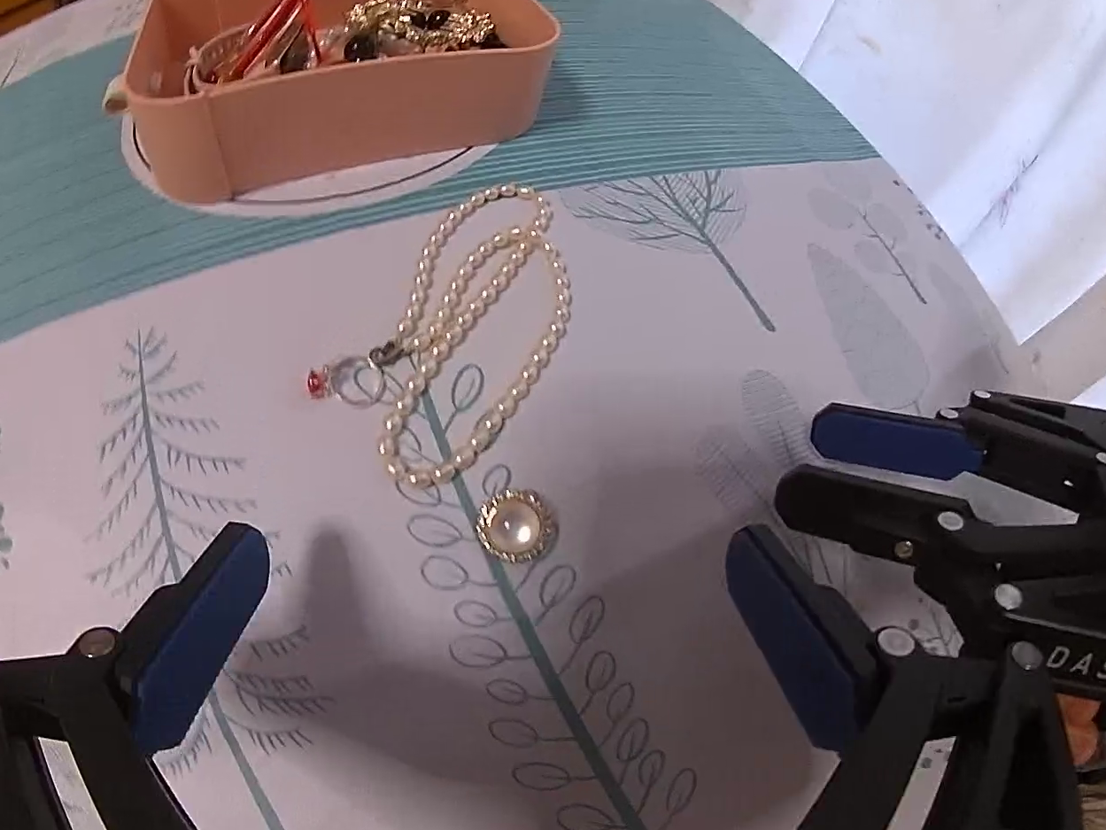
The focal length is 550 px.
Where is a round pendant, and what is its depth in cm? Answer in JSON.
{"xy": [515, 530], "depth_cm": 14.2}
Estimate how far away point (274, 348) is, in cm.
15.7
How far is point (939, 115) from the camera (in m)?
0.306
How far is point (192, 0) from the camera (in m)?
0.199
